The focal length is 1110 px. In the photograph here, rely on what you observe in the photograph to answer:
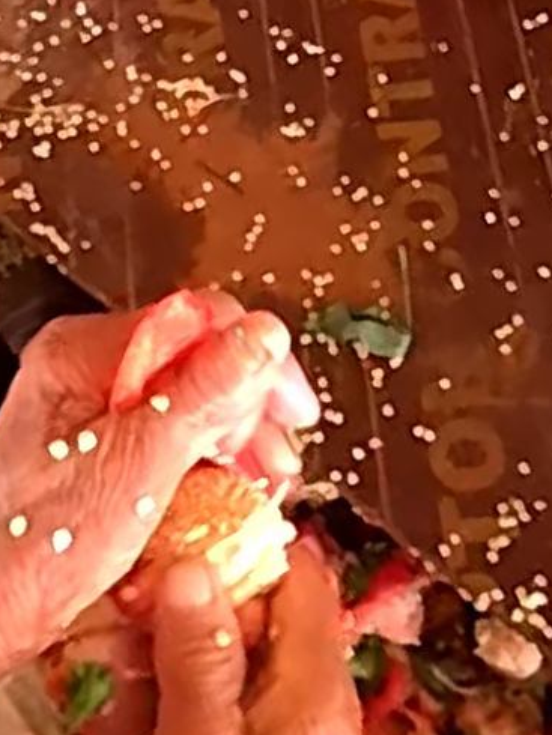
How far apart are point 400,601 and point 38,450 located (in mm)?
294

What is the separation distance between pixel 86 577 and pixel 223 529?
46 mm

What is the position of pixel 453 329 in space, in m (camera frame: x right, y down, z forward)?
(0.075, -0.017, 0.472)

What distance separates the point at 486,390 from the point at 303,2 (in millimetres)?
202

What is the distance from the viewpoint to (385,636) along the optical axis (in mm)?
536

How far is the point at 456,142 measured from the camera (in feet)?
1.623

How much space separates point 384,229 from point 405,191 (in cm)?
2.0

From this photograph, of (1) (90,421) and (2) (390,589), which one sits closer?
(1) (90,421)

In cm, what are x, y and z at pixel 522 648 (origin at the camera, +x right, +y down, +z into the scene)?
(10.5, 11.7, 49.8)

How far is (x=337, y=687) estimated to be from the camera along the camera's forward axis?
299 millimetres

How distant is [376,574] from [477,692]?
0.216 feet

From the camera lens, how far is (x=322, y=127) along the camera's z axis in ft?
1.630

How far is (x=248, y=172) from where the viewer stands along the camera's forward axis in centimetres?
49.2

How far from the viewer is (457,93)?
502mm

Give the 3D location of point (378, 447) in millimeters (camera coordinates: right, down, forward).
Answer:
(41, 31, 459)

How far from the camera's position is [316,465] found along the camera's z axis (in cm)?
45.9

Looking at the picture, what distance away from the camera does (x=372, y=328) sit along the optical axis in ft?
1.530

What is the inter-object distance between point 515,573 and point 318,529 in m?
0.133

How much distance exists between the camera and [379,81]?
50.3cm
